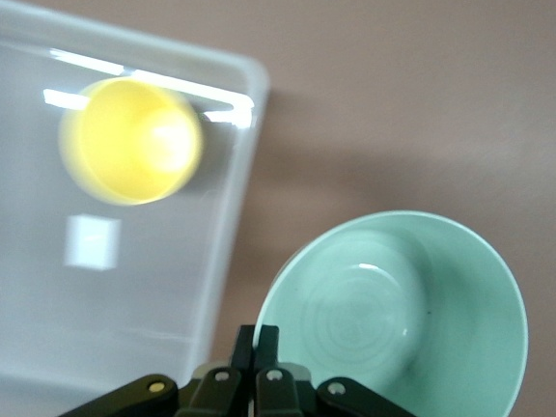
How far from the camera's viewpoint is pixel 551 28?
0.309 metres

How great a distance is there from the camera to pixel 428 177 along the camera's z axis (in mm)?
328

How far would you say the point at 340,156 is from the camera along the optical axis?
322 millimetres

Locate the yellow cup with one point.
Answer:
(131, 140)

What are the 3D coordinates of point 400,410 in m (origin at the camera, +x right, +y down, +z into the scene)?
(0.033, 0.055, 0.099)

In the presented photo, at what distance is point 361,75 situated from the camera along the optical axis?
1.020 ft

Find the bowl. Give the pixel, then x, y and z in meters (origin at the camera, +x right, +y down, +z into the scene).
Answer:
(403,322), at (0.070, 0.063, 0.204)

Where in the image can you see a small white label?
(91, 243)

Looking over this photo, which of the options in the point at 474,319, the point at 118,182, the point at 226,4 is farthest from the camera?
the point at 226,4

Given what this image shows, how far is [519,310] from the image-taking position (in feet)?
0.520

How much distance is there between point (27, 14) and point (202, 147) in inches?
6.53

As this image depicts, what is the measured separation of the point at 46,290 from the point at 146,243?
0.333ft

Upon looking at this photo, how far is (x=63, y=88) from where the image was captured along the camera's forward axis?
30.5 centimetres

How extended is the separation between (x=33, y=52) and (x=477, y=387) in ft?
1.236

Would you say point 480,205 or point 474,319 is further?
point 480,205

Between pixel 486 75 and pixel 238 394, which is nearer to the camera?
pixel 238 394

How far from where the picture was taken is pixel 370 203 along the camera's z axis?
1.084 feet

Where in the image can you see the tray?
(27, 311)

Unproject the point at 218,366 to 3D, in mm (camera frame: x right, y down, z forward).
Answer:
(-20, 52, 123)

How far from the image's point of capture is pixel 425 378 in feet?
0.628

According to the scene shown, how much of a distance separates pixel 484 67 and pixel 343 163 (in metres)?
0.141
